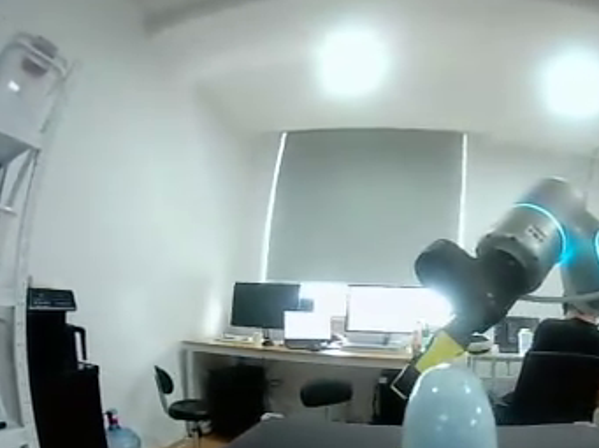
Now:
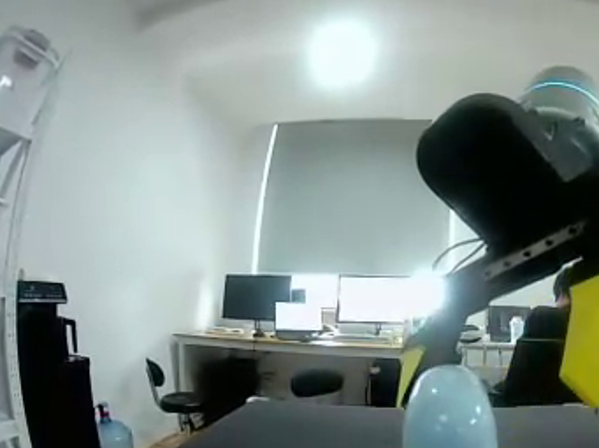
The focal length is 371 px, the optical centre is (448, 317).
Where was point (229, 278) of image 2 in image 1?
[238, 286]
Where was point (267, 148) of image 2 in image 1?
[276, 156]
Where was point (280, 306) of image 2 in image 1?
[289, 315]
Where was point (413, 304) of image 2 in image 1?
[422, 316]
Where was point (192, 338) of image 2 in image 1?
[201, 345]
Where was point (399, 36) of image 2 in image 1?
[408, 46]
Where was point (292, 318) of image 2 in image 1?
[301, 327]
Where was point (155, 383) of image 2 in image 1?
[164, 391]
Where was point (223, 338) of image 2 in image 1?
[232, 346]
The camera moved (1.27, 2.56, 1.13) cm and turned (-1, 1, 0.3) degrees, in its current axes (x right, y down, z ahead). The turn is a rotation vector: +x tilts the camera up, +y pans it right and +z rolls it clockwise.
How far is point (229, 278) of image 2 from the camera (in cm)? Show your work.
Match in image 1: (238, 286)
Lens distortion: too large to triangulate
Depth by eye ≈ 228.8 cm
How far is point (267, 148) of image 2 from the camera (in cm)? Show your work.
Match in image 1: (276, 156)
Lens distortion: too large to triangulate
Depth by eye ≈ 255.8 cm
